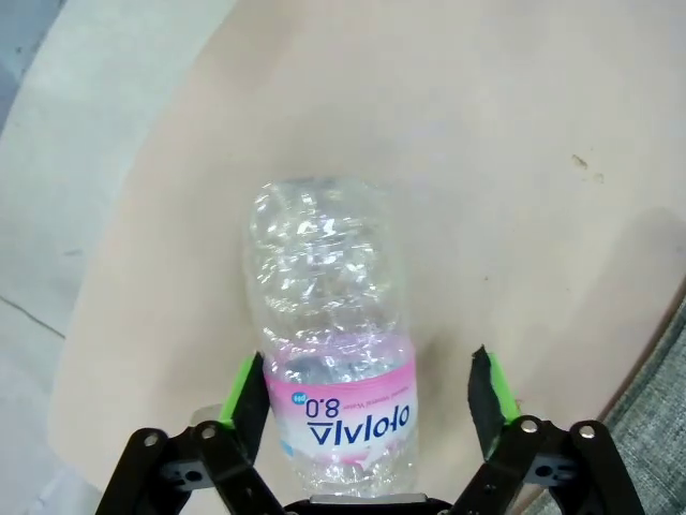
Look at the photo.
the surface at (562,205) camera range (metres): 0.158
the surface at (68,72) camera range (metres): 0.145
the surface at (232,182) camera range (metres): 0.156
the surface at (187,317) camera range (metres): 0.167
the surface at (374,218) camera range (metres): 0.125
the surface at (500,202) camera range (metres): 0.158
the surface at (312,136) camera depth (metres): 0.153
